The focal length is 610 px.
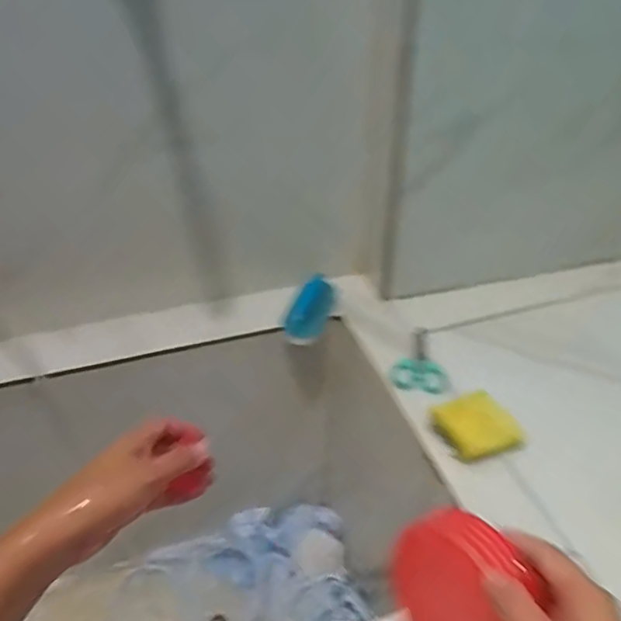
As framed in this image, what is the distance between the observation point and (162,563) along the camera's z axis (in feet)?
3.110

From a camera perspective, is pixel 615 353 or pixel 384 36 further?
pixel 615 353

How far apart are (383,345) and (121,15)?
1.595 ft

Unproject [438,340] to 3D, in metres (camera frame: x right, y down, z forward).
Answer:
(0.171, 0.040, 0.806)

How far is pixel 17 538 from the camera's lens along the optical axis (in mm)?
371

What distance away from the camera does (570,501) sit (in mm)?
602

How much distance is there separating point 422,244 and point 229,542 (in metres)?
0.554

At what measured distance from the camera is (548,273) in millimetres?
914

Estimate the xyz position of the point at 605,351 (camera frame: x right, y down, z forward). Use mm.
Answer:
(385, 53, 791)

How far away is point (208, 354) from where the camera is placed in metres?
0.799

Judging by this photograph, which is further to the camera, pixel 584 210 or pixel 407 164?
pixel 584 210

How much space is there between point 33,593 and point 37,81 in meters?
0.495

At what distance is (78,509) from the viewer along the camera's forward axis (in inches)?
15.33

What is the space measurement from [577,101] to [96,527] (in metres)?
0.757

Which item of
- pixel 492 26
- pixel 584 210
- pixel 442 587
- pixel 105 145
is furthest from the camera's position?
pixel 584 210

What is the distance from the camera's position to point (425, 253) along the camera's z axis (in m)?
0.838

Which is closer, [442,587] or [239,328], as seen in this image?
[442,587]

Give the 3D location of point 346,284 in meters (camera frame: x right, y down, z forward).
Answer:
(0.052, -0.037, 0.875)

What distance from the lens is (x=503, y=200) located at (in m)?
0.848

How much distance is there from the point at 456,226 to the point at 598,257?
26.8cm

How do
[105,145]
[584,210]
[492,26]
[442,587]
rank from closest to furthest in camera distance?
[442,587]
[492,26]
[105,145]
[584,210]

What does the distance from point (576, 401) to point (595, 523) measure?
0.188m

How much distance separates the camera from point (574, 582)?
0.307 meters
